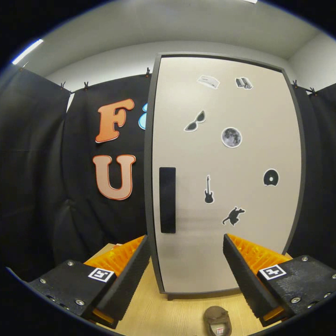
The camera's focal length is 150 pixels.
nearer of the spot at 97,247 and the spot at 167,156 ... the spot at 167,156
nearest pick (the spot at 277,241, the spot at 136,220) ... the spot at 277,241
range to the shoe cabinet seen at 227,178 ... 28 cm
